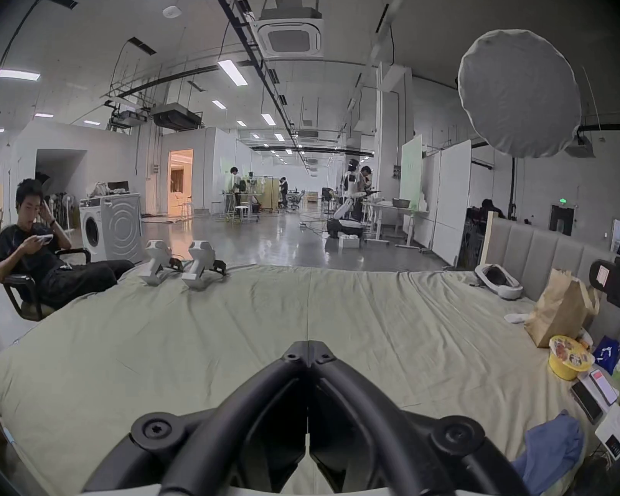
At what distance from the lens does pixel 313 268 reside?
3.480 feet

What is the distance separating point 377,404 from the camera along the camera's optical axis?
5.7 cm

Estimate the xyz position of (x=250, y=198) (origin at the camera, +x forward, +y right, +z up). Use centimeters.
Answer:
(597.0, -168.7, 140.2)

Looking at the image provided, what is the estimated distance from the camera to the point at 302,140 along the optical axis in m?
7.016

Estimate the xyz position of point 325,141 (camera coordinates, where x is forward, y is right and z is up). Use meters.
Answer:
(7.036, 0.556, 3.715)

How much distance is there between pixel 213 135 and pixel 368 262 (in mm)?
6120

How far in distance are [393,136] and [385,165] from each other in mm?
919

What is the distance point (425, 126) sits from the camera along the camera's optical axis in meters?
5.646

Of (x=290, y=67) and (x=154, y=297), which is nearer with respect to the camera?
(x=154, y=297)

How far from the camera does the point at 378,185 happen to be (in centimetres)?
554.2

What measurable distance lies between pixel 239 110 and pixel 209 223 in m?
4.157

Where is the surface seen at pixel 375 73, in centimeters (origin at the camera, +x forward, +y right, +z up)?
(475.9, 188.1, 499.2)

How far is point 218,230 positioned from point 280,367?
494.2cm

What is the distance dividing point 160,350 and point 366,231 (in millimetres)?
4558

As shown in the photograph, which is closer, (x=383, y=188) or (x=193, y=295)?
(x=193, y=295)

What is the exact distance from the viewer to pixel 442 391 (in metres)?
0.341

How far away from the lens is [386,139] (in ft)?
17.363

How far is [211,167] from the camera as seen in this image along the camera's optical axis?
611.3cm

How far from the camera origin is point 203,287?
2.535 ft

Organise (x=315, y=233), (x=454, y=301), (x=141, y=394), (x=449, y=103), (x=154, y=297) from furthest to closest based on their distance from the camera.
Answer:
(x=449, y=103) → (x=315, y=233) → (x=454, y=301) → (x=154, y=297) → (x=141, y=394)

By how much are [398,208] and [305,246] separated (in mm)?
1837

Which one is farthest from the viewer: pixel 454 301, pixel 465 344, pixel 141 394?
pixel 454 301

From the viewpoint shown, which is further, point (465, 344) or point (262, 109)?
point (262, 109)
